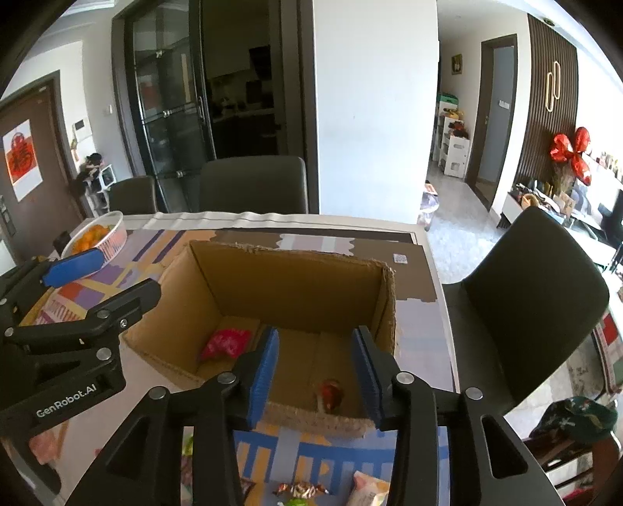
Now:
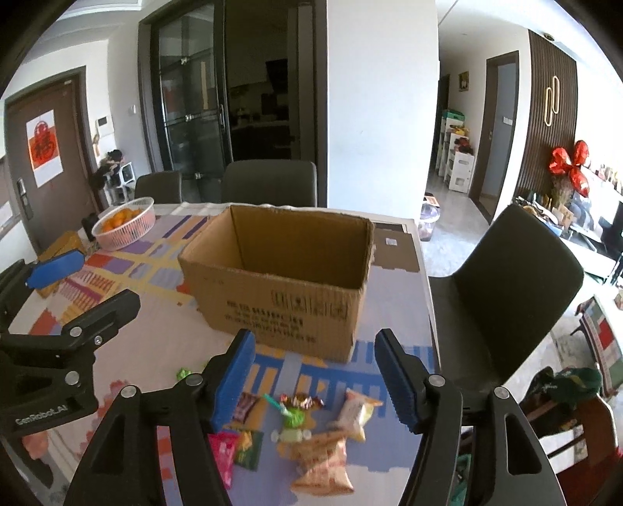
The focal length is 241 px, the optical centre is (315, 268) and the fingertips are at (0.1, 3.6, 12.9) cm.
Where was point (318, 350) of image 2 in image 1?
[320, 423]
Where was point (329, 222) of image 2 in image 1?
[328, 266]
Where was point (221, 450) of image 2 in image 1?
out of view
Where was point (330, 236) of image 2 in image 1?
[330, 282]
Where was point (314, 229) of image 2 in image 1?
[307, 273]
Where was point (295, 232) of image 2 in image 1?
[282, 276]
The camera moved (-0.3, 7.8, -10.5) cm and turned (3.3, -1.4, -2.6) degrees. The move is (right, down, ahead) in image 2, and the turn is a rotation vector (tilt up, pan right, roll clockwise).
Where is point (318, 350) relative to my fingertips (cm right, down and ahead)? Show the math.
Same point in image 1: (320, 423)
Lens distortion: too large to triangulate
Depth by eye ≈ 30.3 cm
Right of the camera ≈ 0.5 cm
Down from the camera ≈ 10.8 cm
Offset = (right, down, depth) − fingertips = (0.5, 10.8, 30.3) − (0.1, 3.6, 12.9) = (0.4, 7.2, 17.4) cm
Between the fingers? no
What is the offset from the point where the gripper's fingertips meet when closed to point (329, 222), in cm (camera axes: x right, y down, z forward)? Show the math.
Same point in image 1: (328, 266)
Lens distortion: small
Corrected for the turn = (328, 266) rotated by (-3.3, 1.4, 2.6) degrees = (334, 281)
Parallax in y = 281 − 222 = 59 px
Pixels from centre = 281 − 268 = 13 px
Depth = (focal length × move down − pixels from centre × move ahead) / parallax = (241 × 7.8 − 13 × (-10.5)) / 59 = (1879.8 − (-136.5)) / 59 = 2016.3 / 59 = 34.2 cm
Right of the camera = (x − centre x) × depth / focal length = (329 − 315) × 34.2 / 241 = 2.0 cm
Down from the camera = (y − centre y) × depth / focal length = (222 − 268) × 34.2 / 241 = -6.5 cm
Offset = (right, down, depth) − fingertips = (2.0, -6.5, 34.2) − (0.1, 3.6, 12.9) = (1.9, -10.1, 21.3) cm
Between the fingers? no
